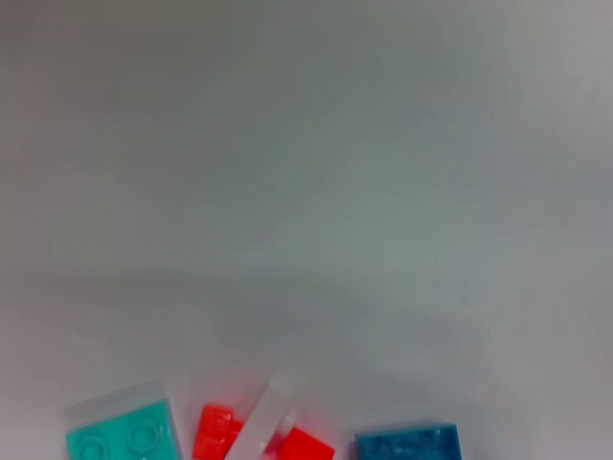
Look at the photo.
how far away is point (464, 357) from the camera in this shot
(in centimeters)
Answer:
20.0
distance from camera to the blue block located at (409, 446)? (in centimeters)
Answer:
18.5
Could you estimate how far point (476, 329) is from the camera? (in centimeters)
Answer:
20.2
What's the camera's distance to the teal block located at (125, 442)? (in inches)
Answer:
7.0
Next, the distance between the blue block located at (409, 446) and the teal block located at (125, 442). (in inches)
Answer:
3.4
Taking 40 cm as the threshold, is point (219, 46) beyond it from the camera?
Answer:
No
